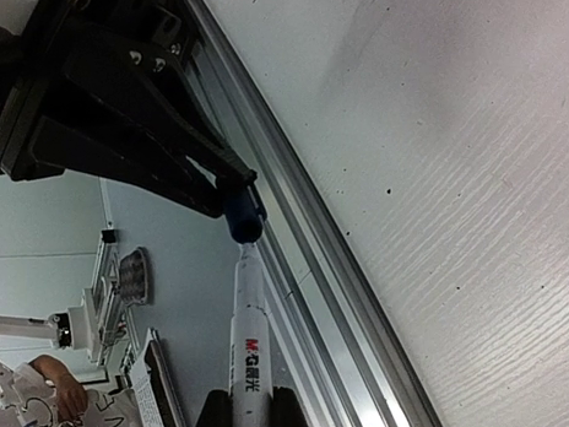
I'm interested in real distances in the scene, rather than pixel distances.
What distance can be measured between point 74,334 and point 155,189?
933 mm

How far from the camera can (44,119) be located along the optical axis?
0.435 feet

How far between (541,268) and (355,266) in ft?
0.406

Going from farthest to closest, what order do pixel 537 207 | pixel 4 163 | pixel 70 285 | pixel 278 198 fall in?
1. pixel 70 285
2. pixel 278 198
3. pixel 537 207
4. pixel 4 163

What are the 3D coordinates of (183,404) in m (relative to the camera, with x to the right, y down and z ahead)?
(-0.130, 0.254, 0.511)

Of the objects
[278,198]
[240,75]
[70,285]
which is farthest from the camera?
[70,285]

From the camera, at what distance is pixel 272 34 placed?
33.5cm

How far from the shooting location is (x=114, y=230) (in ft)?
2.617

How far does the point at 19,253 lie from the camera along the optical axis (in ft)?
4.896

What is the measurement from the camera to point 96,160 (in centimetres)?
14.2

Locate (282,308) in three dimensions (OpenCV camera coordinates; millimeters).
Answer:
(-1, 71, 312)

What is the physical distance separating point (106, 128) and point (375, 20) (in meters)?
0.179

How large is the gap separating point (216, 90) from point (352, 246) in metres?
0.224

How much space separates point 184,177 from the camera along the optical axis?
152 mm

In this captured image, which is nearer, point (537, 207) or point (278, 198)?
point (537, 207)

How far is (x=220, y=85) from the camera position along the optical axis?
0.397m

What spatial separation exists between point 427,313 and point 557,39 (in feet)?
0.506

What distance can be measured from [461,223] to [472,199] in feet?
0.045

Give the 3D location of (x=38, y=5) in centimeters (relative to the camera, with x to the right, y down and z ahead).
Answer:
(-9.0, -7.6, 12.4)

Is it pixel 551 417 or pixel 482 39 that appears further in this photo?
pixel 482 39

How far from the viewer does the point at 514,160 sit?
176 millimetres

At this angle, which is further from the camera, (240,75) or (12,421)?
(12,421)

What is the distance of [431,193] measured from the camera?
0.715ft
